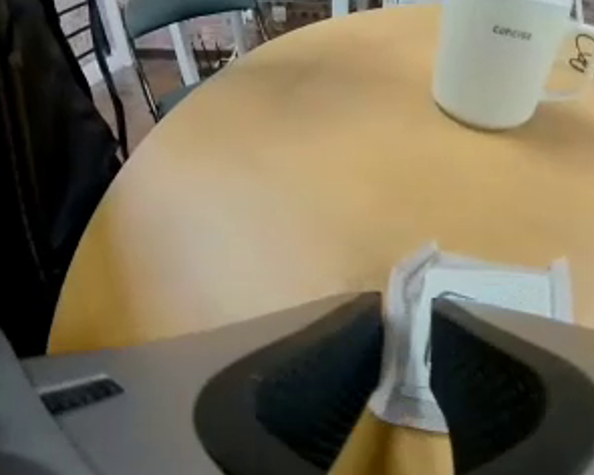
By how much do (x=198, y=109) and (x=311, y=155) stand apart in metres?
0.11

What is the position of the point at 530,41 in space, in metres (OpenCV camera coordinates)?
(0.126, -0.108, 0.112)

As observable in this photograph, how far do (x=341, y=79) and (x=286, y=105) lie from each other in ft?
0.20

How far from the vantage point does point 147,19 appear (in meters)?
0.82

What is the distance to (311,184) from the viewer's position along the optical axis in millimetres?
171

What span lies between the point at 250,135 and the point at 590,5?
1896mm

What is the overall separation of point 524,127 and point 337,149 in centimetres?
14.2

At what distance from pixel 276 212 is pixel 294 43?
9.79 inches

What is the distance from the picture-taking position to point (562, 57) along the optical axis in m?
0.24

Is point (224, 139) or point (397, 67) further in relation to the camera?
point (397, 67)

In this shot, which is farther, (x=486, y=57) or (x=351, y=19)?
(x=351, y=19)

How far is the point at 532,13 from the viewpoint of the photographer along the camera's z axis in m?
0.10

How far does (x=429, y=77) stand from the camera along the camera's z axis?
0.751 ft

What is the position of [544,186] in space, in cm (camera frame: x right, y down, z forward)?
(14.1, -2.3, 13.7)

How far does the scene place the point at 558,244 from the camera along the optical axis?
0.380 feet

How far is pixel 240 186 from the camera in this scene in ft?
0.58

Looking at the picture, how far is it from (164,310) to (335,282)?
0.07m

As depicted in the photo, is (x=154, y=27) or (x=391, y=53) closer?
(x=391, y=53)

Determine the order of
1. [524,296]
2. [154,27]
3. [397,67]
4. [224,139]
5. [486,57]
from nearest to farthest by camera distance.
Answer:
[524,296] < [486,57] < [224,139] < [397,67] < [154,27]

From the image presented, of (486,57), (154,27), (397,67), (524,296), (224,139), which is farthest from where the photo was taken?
(154,27)

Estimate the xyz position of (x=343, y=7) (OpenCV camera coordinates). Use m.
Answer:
(0.099, -0.731, 0.807)

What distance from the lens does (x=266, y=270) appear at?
14.5cm

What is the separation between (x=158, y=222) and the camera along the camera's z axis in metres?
0.17
